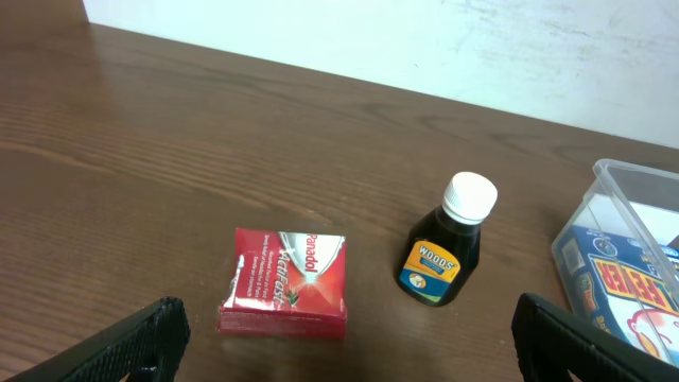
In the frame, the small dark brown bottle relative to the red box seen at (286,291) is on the right.
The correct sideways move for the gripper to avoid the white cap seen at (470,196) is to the left.
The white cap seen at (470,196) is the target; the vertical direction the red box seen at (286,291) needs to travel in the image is up.
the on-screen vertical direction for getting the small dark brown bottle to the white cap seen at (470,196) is up
